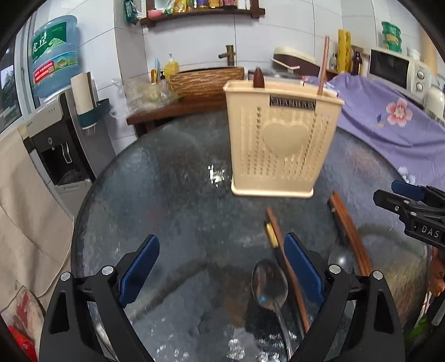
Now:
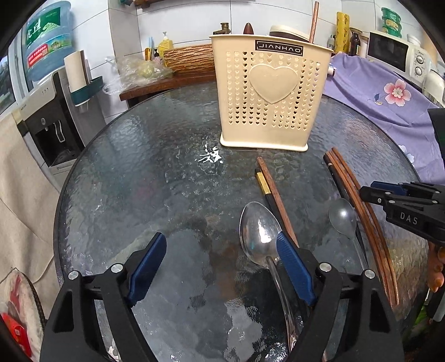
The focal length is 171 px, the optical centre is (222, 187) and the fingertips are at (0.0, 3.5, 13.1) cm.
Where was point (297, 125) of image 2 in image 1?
[304, 174]
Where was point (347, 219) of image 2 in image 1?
[344, 265]
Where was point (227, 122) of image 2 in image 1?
[238, 173]
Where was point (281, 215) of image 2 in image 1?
[288, 270]
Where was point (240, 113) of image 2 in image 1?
[251, 165]
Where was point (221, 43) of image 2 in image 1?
[235, 98]
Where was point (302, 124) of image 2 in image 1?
[309, 173]
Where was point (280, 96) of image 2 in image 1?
[290, 150]
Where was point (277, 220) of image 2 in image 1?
[285, 276]
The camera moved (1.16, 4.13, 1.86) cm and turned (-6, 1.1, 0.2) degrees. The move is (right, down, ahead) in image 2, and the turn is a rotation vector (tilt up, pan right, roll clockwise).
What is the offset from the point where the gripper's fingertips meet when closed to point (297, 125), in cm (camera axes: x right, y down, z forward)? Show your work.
In image 1: (304, 174)
Lens distortion: too large to triangulate
Depth by eye ~ 20.2 cm
Right of the camera ~ 10.0 cm
Down from the camera ~ -8.3 cm
Offset = (right, down, depth) - fingertips = (10.0, -8.3, 20.2) - (0.0, 3.5, 13.1) = (10.0, -11.8, 7.1) cm
Is that point where the fingertips would close? no
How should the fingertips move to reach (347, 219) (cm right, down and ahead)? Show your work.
In image 1: (344, 265)
Lens distortion: too large to triangulate
Depth by eye ~ 14.0 cm
Right of the camera ~ 13.0 cm
Down from the camera ~ 3.4 cm
Offset = (right, down, depth) - fingertips = (13.0, 3.4, 14.0) - (0.0, 3.5, 13.1) = (13.0, -0.1, 0.9) cm
Is that point where the fingertips would close? no
